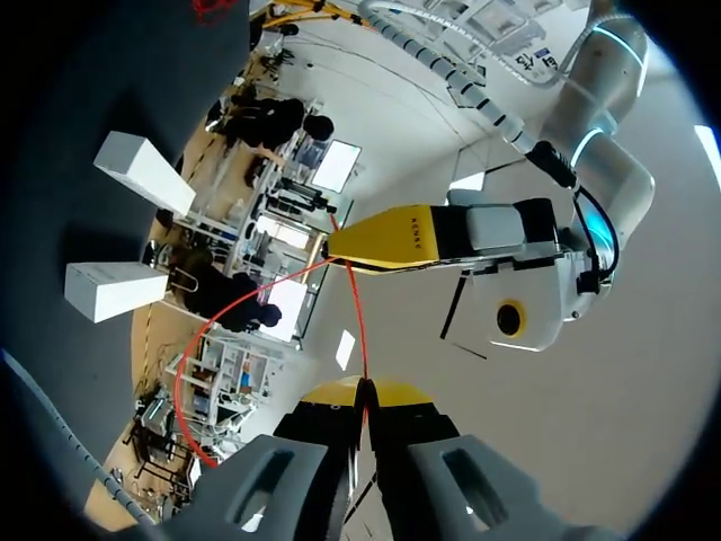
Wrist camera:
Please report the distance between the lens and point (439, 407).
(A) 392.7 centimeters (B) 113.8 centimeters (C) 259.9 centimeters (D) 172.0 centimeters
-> D
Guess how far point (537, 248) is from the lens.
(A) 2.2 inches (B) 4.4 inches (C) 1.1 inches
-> B
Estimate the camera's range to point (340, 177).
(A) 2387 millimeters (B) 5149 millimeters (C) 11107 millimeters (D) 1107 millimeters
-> A
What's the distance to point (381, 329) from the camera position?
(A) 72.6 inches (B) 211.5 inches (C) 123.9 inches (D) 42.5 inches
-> C
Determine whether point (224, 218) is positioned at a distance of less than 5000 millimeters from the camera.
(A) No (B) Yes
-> B
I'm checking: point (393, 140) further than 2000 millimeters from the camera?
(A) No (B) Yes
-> B
